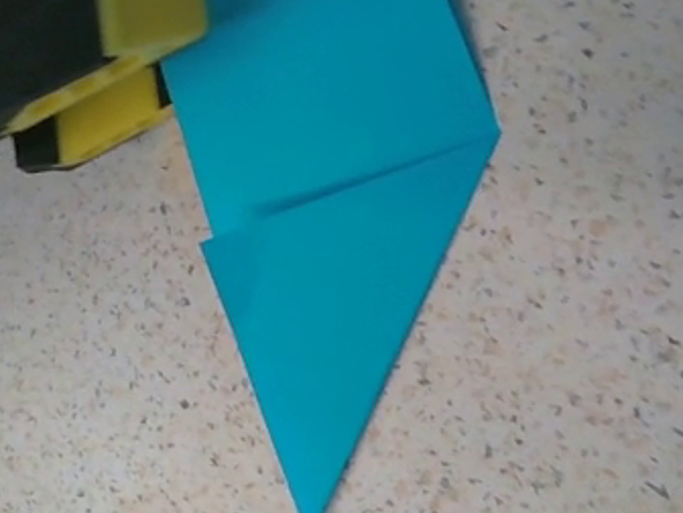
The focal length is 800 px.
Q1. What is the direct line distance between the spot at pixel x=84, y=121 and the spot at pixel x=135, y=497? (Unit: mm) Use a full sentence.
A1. distance from the spot at pixel x=84, y=121 to the spot at pixel x=135, y=497 is roughly 140 millimetres

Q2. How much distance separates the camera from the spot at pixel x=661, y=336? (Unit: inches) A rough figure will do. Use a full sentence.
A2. The spot at pixel x=661, y=336 sits 7 inches from the camera.

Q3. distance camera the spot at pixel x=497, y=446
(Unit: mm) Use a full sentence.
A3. The z-distance from the camera to the spot at pixel x=497, y=446 is 211 millimetres.

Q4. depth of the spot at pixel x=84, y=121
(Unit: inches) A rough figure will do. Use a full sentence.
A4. The range from the camera to the spot at pixel x=84, y=121 is 11 inches.

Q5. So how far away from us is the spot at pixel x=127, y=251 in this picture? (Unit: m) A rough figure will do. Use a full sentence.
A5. The range from the camera to the spot at pixel x=127, y=251 is 0.31 metres.

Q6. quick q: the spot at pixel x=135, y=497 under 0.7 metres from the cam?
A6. yep

